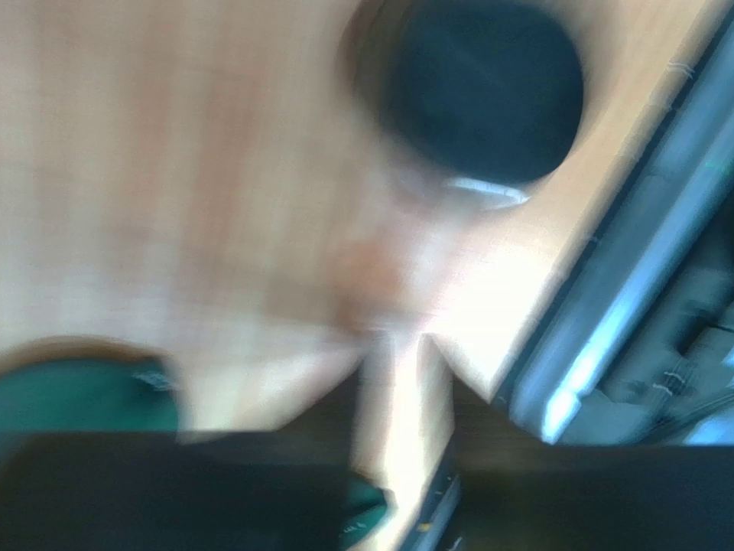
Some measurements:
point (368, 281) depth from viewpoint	5.5 inches
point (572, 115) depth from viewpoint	5.0 inches
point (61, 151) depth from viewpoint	4.0 inches
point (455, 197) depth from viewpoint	5.3 inches
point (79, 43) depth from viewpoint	3.7 inches
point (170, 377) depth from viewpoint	5.3 inches
